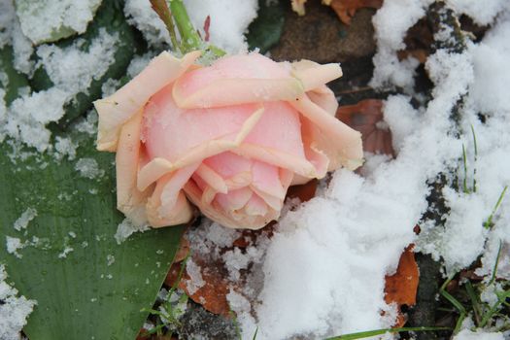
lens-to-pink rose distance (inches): 10.7
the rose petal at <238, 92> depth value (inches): 10.7
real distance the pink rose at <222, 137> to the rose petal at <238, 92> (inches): 0.5
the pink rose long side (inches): 3.0
